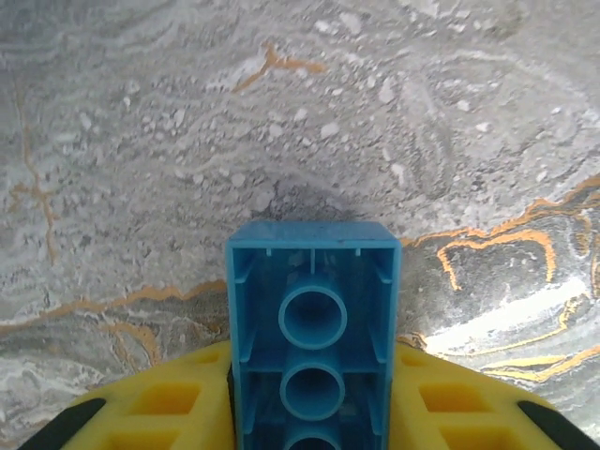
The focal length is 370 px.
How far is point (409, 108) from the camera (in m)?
0.085
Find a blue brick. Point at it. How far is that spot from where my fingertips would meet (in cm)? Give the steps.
Where the fingertips would meet: pixel (309, 364), depth ≈ 9.3 cm
Blue brick: pixel (313, 286), depth ≈ 7.1 cm
Ahead = object depth − fingertip depth = 7.1 − 9.3 = -2.2 cm
Right of the fingertips ≈ 0.0 cm
Down from the fingertips ≈ -2.3 cm
Straight-line distance = √(ahead² + right² + down²) = √((-2.2)² + 0.0² + (-2.3)²) = 3.2 cm
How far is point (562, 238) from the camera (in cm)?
9.1
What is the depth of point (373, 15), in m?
0.082
